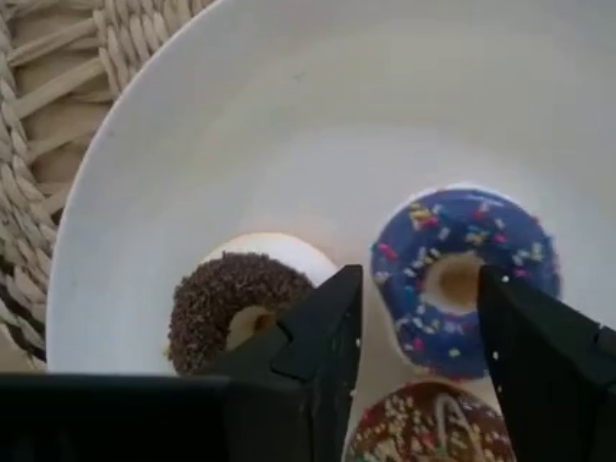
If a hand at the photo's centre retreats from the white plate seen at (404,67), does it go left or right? left
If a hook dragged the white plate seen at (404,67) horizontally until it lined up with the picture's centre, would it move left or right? left
